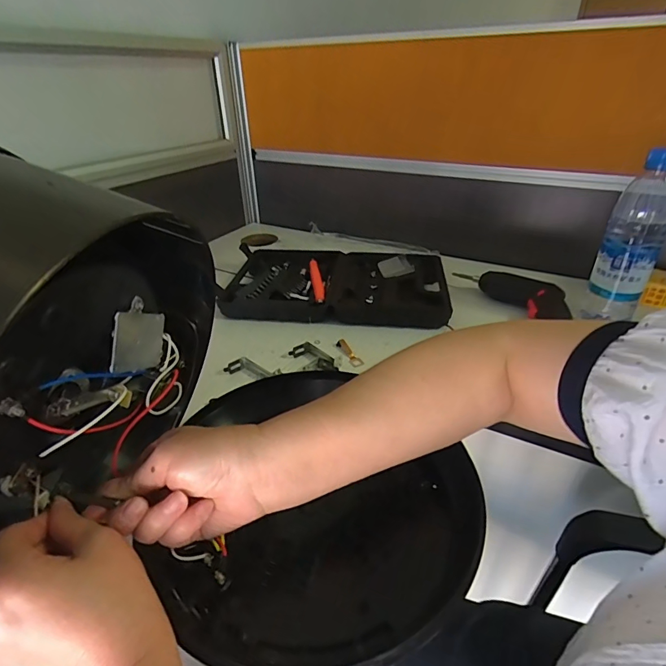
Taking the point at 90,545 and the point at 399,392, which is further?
the point at 399,392

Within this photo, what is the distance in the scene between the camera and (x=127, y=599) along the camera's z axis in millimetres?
209

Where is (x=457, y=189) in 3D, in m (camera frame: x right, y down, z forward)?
(0.222, -0.256, 0.734)

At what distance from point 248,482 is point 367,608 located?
0.12 metres

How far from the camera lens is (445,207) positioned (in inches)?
30.38

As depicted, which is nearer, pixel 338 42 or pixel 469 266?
pixel 338 42

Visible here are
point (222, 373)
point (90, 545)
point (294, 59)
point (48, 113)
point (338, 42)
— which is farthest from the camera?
point (48, 113)

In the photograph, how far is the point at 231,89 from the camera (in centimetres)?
85.2

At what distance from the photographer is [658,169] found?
0.47 meters

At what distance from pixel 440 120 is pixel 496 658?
2.200ft

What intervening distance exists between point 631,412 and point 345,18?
29.32 inches

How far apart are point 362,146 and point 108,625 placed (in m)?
0.76

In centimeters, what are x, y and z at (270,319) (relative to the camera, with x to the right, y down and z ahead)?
(-9.2, -1.9, 60.0)

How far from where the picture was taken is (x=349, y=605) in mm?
273

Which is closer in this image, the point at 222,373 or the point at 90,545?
the point at 90,545

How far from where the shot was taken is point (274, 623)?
10.50 inches

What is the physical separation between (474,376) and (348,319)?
300mm

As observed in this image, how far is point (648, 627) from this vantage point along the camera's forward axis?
0.20 metres

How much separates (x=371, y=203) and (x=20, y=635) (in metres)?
0.79

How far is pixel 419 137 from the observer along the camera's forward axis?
25.45 inches

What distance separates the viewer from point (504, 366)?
29.6 centimetres

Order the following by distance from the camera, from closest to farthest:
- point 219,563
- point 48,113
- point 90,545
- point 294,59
point 90,545 < point 219,563 < point 294,59 < point 48,113

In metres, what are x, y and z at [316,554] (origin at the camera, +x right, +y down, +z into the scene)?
(-0.012, 0.164, 0.303)
